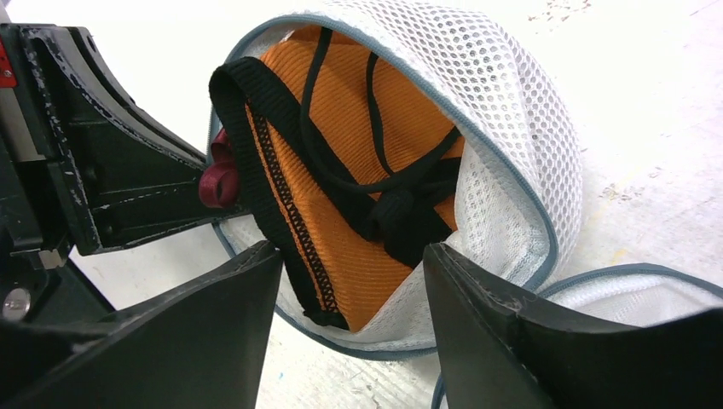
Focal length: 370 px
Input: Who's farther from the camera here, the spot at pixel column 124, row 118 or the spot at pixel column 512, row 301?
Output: the spot at pixel column 124, row 118
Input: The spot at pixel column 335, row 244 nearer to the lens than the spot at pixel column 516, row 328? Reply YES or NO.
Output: NO
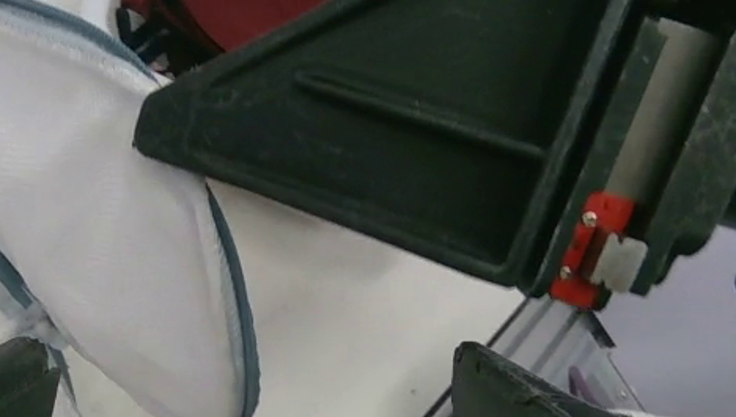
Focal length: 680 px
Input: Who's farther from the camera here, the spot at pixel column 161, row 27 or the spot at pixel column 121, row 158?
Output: the spot at pixel column 161, row 27
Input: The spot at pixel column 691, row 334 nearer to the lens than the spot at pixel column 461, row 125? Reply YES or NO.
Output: NO
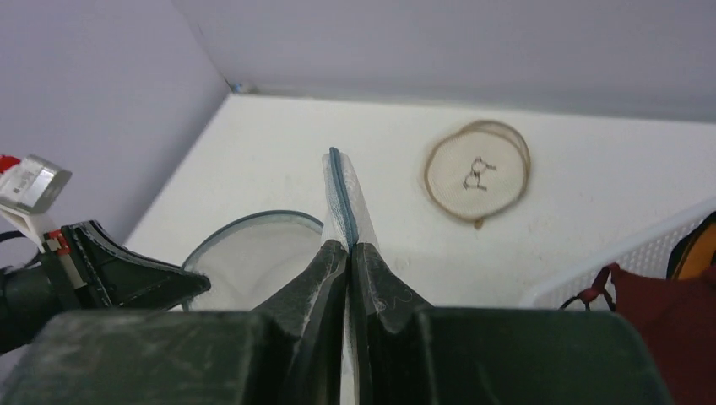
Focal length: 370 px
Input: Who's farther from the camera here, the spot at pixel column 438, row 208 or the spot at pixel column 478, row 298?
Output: the spot at pixel column 438, row 208
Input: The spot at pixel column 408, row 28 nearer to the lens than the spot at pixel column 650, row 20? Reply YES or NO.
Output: NO
